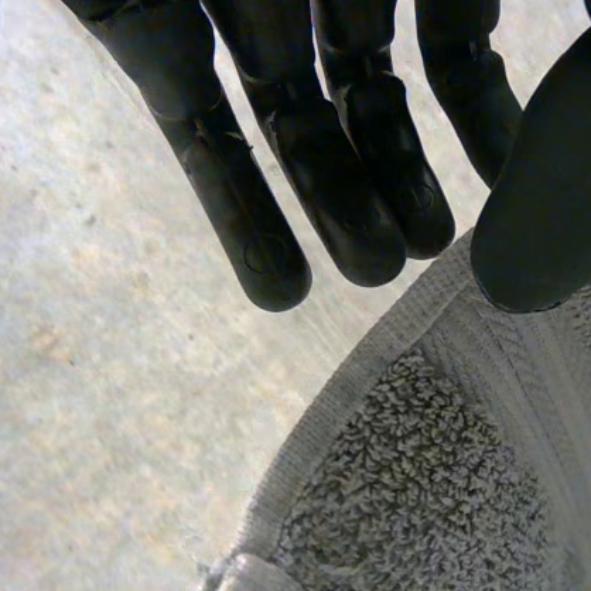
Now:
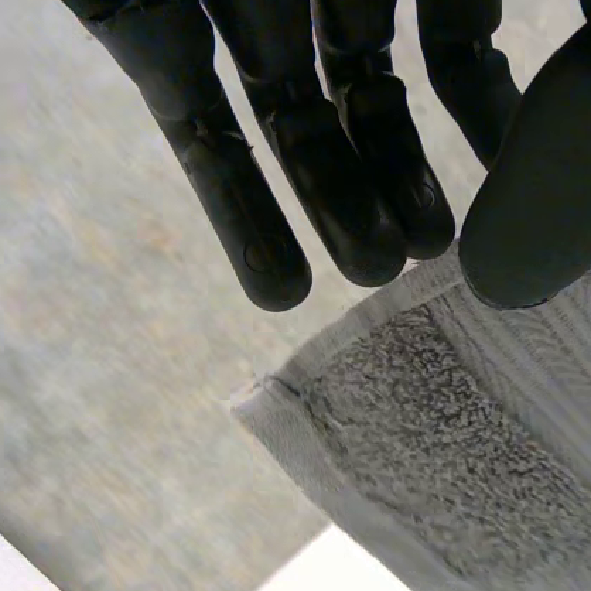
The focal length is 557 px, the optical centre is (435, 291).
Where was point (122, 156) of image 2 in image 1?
[5, 255]
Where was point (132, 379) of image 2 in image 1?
[14, 500]
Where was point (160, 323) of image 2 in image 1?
[49, 433]
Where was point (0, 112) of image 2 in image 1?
out of view
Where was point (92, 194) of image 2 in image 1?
out of view
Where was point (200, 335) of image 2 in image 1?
[96, 443]
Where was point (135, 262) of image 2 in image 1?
[19, 369]
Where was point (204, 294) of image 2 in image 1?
[101, 398]
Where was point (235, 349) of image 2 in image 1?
[137, 455]
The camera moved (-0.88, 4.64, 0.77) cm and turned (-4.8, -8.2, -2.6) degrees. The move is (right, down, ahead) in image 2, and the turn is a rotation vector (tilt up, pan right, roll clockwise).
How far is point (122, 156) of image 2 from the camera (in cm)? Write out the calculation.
Same point in image 1: (5, 255)
Lens distortion: too large to triangulate
Estimated depth ~ 62.8 cm
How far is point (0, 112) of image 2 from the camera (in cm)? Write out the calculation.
Same point in image 1: out of view, so can't triangulate
Estimated depth ~ 59.2 cm
